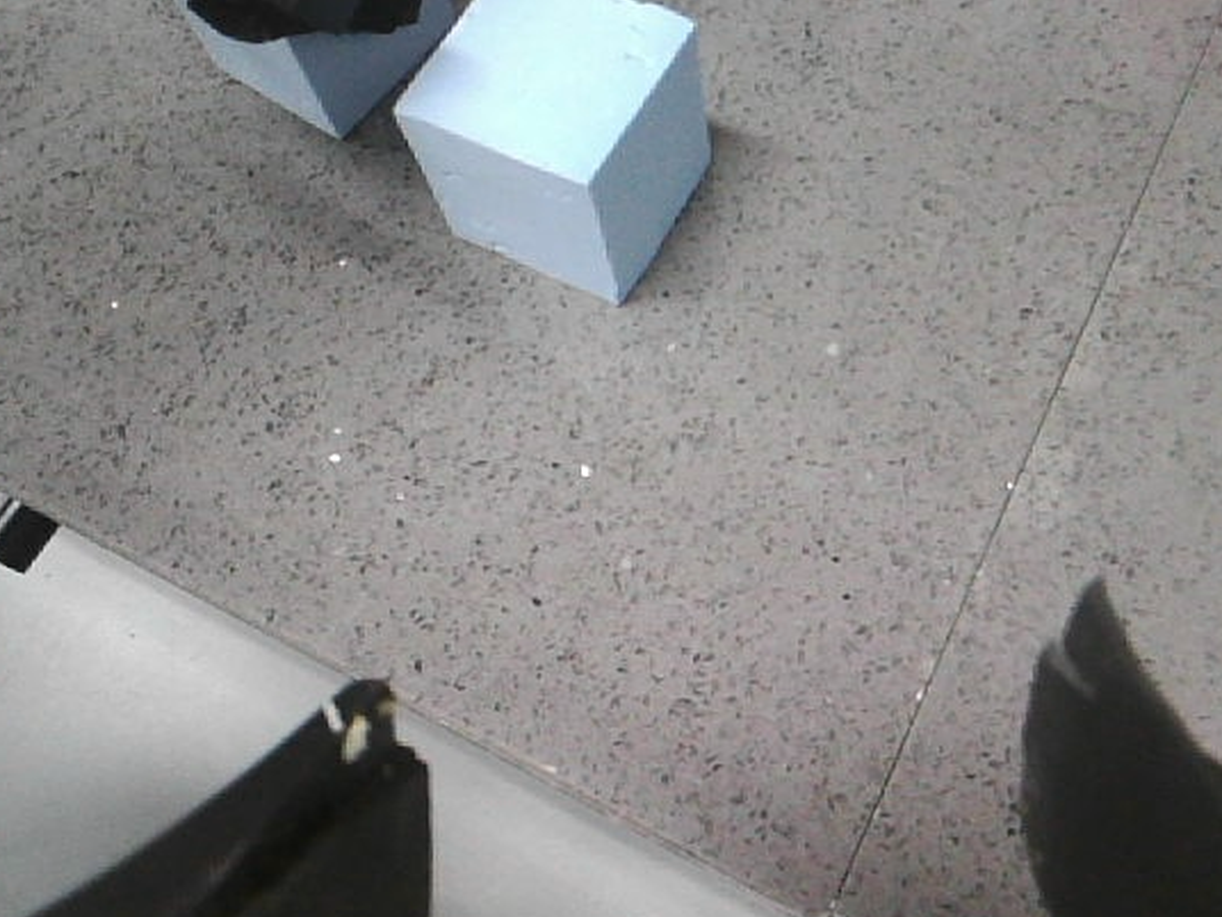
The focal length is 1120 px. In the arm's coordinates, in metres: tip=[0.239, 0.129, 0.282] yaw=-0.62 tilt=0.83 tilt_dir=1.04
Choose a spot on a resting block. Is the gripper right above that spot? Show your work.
Resting block: at (555, 131)
Spot straight below the gripper: (792, 905)
Offset right in the image ≈ -0.049 m
Offset up in the image ≈ 0.181 m
Image right, in the arm's axes = (cos(yaw), sin(yaw)) = (cos(-0.62), sin(-0.62)) = (0.814, -0.581)
Image up, in the arm's axes = (-sin(yaw), cos(yaw)) = (0.581, 0.814)
Move = offset right · image right + offset up · image up = -0.049 · (0.814, -0.581) + 0.181 · (0.581, 0.814) = (0.065, 0.176) m
Goal = tip + move = (0.239, 0.129) + (0.065, 0.176) = (0.304, 0.305) m
Distance to move = √(0.065² + 0.176²) = 0.188 m
Lined up (within 0.02 m)? 0.188 ≥ 0.02, so no
